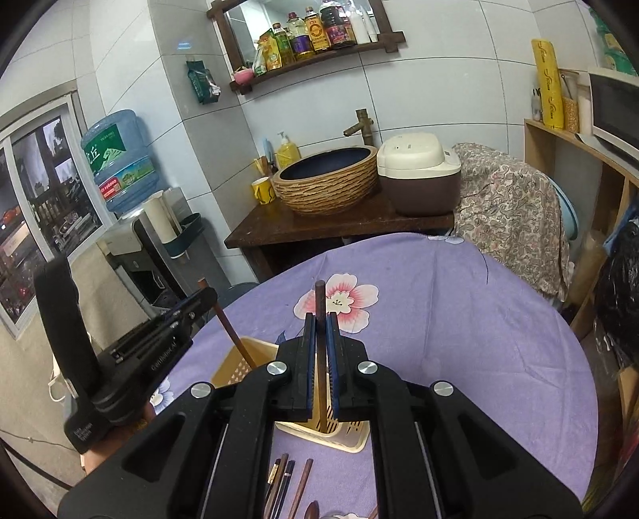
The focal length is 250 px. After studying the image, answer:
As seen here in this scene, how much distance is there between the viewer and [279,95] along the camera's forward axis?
0.903 metres

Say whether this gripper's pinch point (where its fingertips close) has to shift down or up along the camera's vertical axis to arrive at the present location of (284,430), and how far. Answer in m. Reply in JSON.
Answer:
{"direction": "down", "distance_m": 0.206}

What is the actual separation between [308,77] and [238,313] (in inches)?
37.16

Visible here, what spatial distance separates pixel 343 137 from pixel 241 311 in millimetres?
833

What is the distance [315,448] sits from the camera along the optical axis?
0.254 meters

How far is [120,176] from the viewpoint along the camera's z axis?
0.617m

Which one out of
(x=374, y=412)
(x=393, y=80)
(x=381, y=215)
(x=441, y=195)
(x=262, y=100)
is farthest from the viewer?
(x=262, y=100)

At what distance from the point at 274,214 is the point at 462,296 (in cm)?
72.7

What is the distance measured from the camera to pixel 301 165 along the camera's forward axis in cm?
93.6

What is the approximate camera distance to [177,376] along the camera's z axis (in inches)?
15.63

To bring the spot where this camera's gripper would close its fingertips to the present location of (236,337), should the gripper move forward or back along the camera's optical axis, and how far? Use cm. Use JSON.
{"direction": "forward", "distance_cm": 11.0}

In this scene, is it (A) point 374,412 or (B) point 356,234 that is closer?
(A) point 374,412

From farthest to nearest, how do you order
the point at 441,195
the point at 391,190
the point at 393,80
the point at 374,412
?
1. the point at 393,80
2. the point at 391,190
3. the point at 441,195
4. the point at 374,412

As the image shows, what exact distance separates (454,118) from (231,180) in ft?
3.162

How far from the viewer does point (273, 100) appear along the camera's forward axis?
0.922 metres

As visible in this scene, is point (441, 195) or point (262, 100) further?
point (262, 100)

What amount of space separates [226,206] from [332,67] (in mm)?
721

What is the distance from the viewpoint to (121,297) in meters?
0.829

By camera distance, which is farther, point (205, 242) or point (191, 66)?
point (205, 242)

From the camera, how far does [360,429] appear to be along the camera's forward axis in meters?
0.220

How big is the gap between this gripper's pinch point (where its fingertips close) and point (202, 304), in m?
0.117

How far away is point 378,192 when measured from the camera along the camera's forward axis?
0.812 m

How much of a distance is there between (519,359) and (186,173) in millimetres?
1080

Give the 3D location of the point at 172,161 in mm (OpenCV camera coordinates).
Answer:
(-574, -373, 778)

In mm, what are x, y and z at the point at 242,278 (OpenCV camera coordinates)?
(-355, 92, 1084)

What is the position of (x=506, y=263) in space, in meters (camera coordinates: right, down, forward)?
(0.542, 0.015, 0.564)

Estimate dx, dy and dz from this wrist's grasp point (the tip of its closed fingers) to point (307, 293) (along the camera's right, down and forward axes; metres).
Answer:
(-0.026, 0.036, 0.372)
